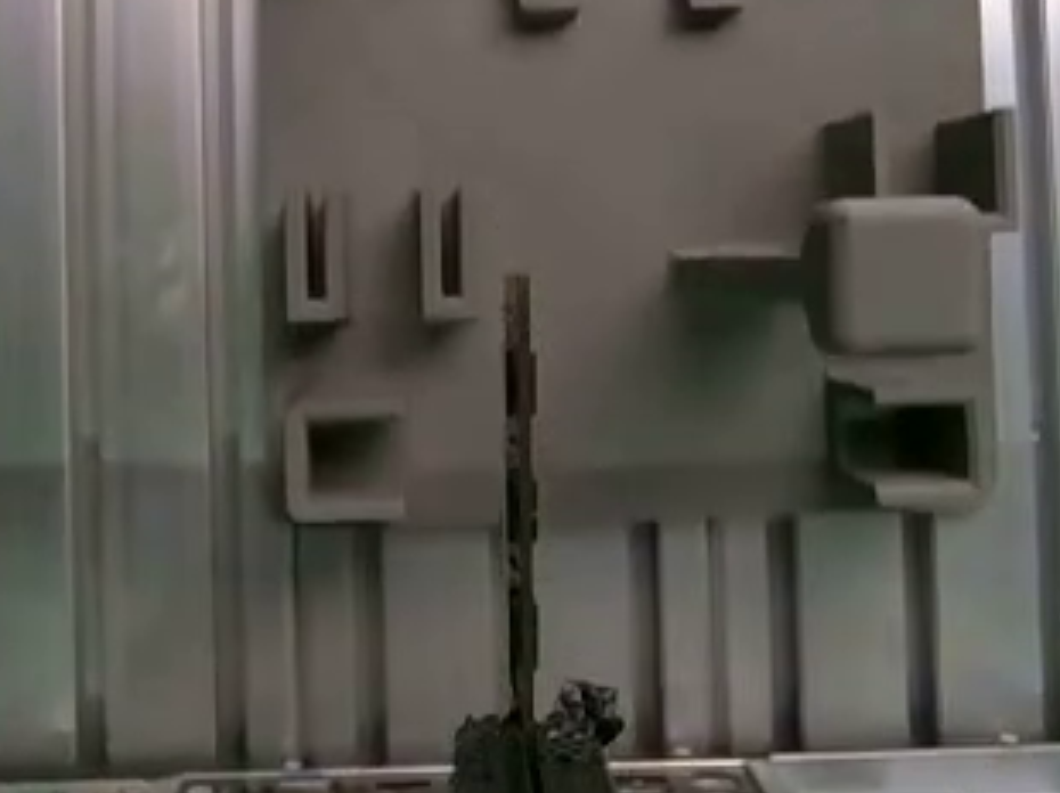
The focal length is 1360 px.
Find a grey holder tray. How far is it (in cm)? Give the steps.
Position in the image: (624, 32)
Edge pixels: (261, 148), (1010, 139)
Span in pixels = √((1010 - 261)² + (148 - 139)²) = 749 px
True span ≈ 20.2 cm
Depth = focal length · true span / span in pixels = 1360 · 20.2 / 749 = 36.7 cm
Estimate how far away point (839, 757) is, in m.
0.38
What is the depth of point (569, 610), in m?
0.39
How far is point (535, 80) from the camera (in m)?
0.39
